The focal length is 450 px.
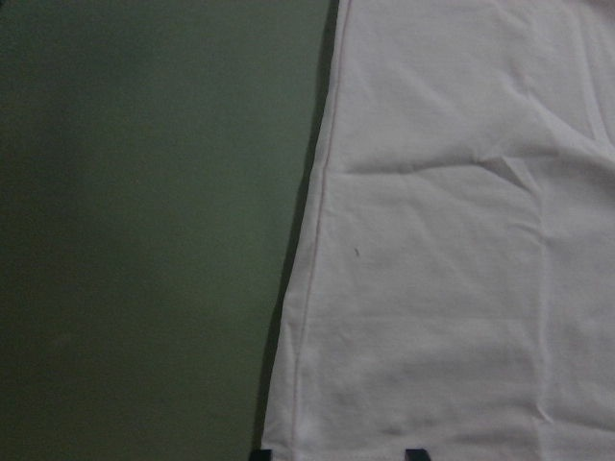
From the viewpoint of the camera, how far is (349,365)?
188 millimetres

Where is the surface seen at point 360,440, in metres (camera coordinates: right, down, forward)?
(0.022, 0.086, 0.186)

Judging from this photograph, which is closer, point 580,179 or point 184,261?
point 184,261

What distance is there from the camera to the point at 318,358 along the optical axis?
0.609 ft

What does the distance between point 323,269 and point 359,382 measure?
0.164 feet

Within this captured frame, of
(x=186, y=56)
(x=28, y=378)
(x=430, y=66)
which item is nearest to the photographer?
(x=28, y=378)

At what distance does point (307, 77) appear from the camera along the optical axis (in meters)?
0.195

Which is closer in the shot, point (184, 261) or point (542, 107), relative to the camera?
point (184, 261)

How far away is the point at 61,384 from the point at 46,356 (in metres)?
0.012

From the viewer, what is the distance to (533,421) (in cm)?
20.5

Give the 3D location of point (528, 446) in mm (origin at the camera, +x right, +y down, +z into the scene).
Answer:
(101, 97, 204)

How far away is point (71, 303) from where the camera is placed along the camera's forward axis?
0.560ft

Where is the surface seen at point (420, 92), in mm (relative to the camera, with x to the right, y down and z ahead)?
(53, -66, 211)

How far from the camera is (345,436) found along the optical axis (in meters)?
0.185

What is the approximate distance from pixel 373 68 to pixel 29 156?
15.1 centimetres

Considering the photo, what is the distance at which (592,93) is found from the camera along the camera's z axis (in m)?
0.229

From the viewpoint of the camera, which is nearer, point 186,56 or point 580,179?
point 186,56

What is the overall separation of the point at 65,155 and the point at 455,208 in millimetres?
170

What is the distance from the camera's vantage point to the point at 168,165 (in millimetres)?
181

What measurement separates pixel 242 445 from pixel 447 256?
119 millimetres

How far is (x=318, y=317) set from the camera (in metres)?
0.187

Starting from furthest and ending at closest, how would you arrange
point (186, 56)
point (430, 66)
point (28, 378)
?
point (430, 66) → point (186, 56) → point (28, 378)

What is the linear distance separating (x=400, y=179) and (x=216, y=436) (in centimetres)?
13.4
